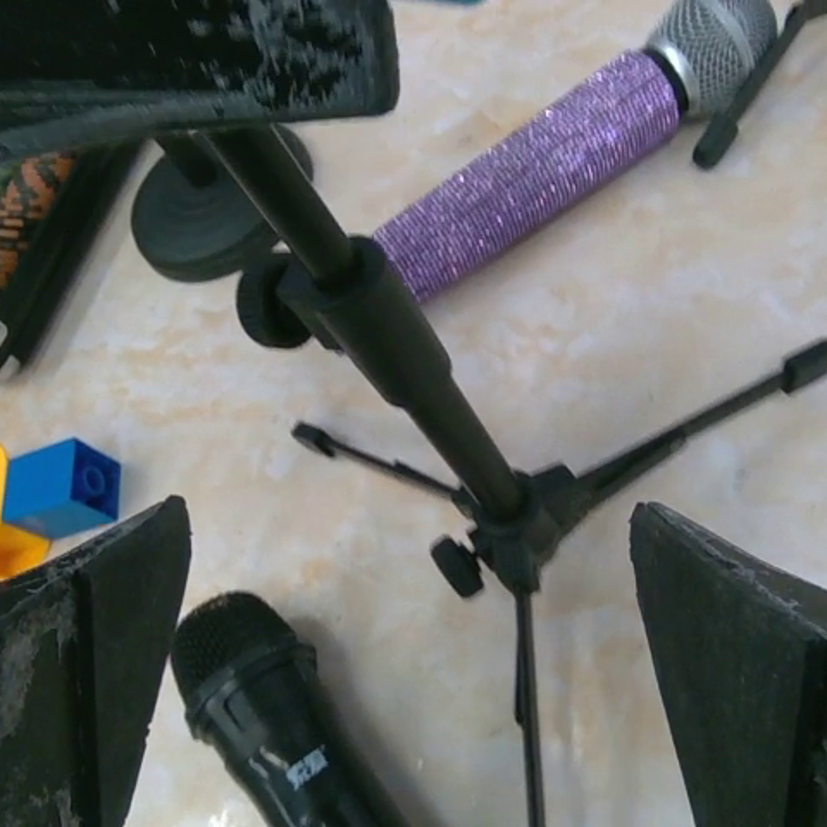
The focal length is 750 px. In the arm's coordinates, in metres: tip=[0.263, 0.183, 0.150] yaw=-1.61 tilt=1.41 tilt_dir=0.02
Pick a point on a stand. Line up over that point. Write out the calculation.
Stand: pixel (329, 297)
Where the gripper would land: (535, 661)
Error right in the picture ≈ -0.004 m
Error up in the picture ≈ 0.031 m
Picture right, in the arm's axes = (cos(yaw), sin(yaw)) = (cos(-1.61), sin(-1.61)) = (-0.039, -0.999)
Picture up, in the arm's axes = (-sin(yaw), cos(yaw)) = (0.999, -0.039)
Move = error right × picture right + error up × picture up = -0.004 × (-0.039, -0.999) + 0.031 × (0.999, -0.039) = (0.031, 0.003) m
New position = tip + move = (0.263, 0.183) + (0.031, 0.003) = (0.294, 0.186) m
Length of the move = √(0.031² + 0.003²) = 0.031 m
Lined up before the move (within 0.02 m)? 0.031 ≥ 0.02, so no
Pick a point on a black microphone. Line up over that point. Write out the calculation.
Black microphone: pixel (259, 707)
Where the gripper would land: (535, 661)
Error right in the picture ≈ -0.084 m
Error up in the picture ≈ -0.016 m
Picture right, in the arm's axes = (cos(yaw), sin(yaw)) = (cos(-1.61), sin(-1.61)) = (-0.039, -0.999)
Picture up, in the arm's axes = (-sin(yaw), cos(yaw)) = (0.999, -0.039)
Move = error right × picture right + error up × picture up = -0.084 × (-0.039, -0.999) + (-0.016) × (0.999, -0.039) = (-0.013, 0.085) m
New position = tip + move = (0.263, 0.183) + (-0.013, 0.085) = (0.250, 0.268) m
Length of the move = √((-0.013)² + 0.085²) = 0.086 m
Lined up before the move (within 0.02 m)? 0.086 ≥ 0.02, so no
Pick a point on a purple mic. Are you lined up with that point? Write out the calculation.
Purple mic: pixel (614, 119)
Where the gripper would land: (535, 661)
Error right in the picture ≈ 0.057 m
Error up in the picture ≈ 0.212 m
Picture right, in the arm's axes = (cos(yaw), sin(yaw)) = (cos(-1.61), sin(-1.61)) = (-0.039, -0.999)
Picture up, in the arm's axes = (-sin(yaw), cos(yaw)) = (0.999, -0.039)
Move = error right × picture right + error up × picture up = 0.057 × (-0.039, -0.999) + 0.212 × (0.999, -0.039) = (0.210, -0.065) m
New position = tip + move = (0.263, 0.183) + (0.210, -0.065) = (0.473, 0.118) m
Length of the move = √(0.210² + (-0.065)²) = 0.220 m
Lined up (within 0.02 m)? 0.220 ≥ 0.02, so no
